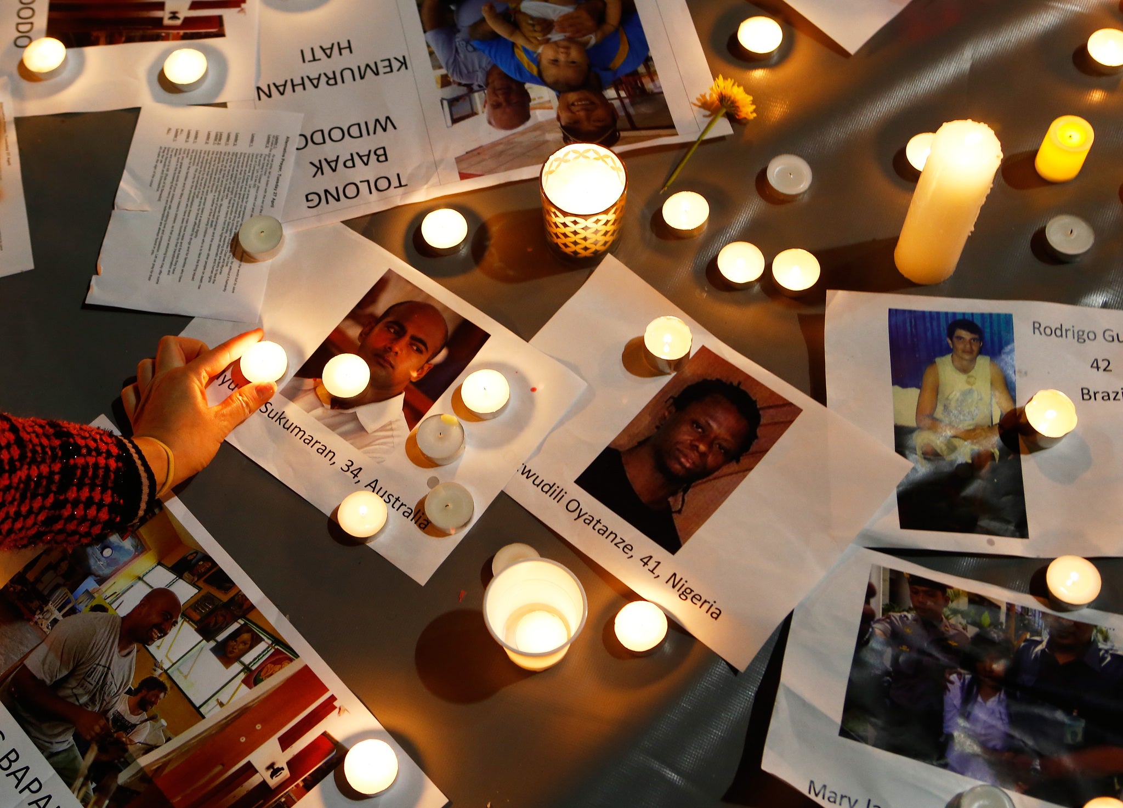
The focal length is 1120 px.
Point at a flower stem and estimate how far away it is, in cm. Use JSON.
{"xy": [693, 147], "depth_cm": 96.3}
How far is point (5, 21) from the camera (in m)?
1.034
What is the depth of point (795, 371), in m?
0.895
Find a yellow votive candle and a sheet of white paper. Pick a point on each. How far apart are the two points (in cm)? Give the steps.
Yellow votive candle: at (947, 200), depth ≈ 84.3 cm
Sheet of white paper: at (719, 507), depth ≈ 85.5 cm
Offset in the image plane ≈ 28.8 cm
Depth offset = 85.5 - 84.3 = 1.2 cm
Distance = √(offset in the image plane² + depth offset²) = √(28.8² + 1.2²) = 28.8 cm
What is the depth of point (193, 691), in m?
0.824
